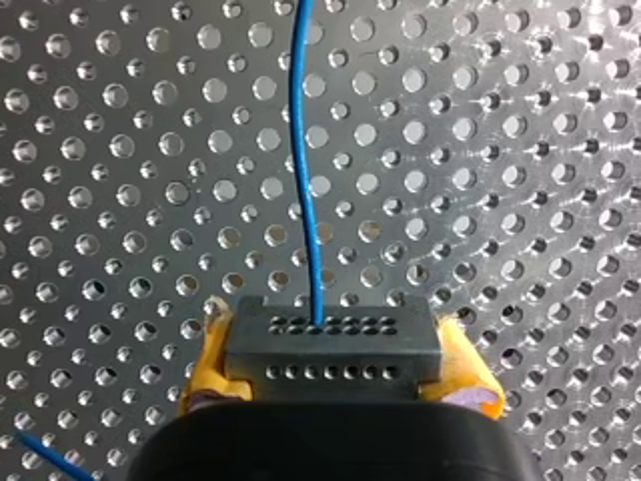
Operator: does the surface at x=115, y=129 exceed 50 cm in distance from the camera
a) Yes b) No
Robot: b)
Operator: Of the dark connector @ x=331, y=347 and the surface at x=93, y=297, which has the smaller depth?
a) the dark connector @ x=331, y=347 b) the surface at x=93, y=297
Robot: a)
Operator: What distance is the surface at x=285, y=49 from the camera at?
a) 8.5 cm b) 5.1 cm c) 14.3 cm d) 24.1 cm
Robot: d)
Operator: What is the true 3D distance from the dark connector @ x=331, y=347 to the surface at x=375, y=47?
a) 4.3 cm b) 8.3 cm c) 30.6 cm d) 16.0 cm
Robot: d)
Operator: depth from camera for the surface at x=375, y=47
a) 24.0 cm b) 101.4 cm c) 208.1 cm d) 49.4 cm
Robot: a)
Operator: Tell me the distance from the camera to the surface at x=185, y=367.
a) 26.9 cm b) 40.0 cm c) 18.0 cm d) 12.1 cm
Robot: a)
Operator: What depth does the camera see the surface at x=279, y=359 at?
a) 5.3 cm b) 11.4 cm
Robot: b)
Operator: Where along the depth axis is the surface at x=581, y=245, counting from the camera?
a) 12.6 cm b) 37.0 cm c) 25.8 cm d) 18.0 cm
Robot: c)
